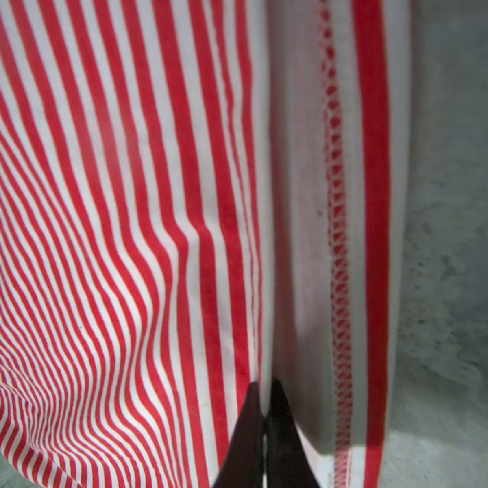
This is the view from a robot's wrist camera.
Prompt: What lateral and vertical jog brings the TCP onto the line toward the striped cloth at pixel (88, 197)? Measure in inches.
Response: 2.4 inches left / 2.2 inches up

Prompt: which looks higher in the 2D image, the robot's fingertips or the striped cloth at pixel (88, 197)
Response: The striped cloth at pixel (88, 197)

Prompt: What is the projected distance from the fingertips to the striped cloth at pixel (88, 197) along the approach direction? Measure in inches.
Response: Around 1.4 inches

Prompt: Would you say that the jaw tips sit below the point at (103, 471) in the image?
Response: No

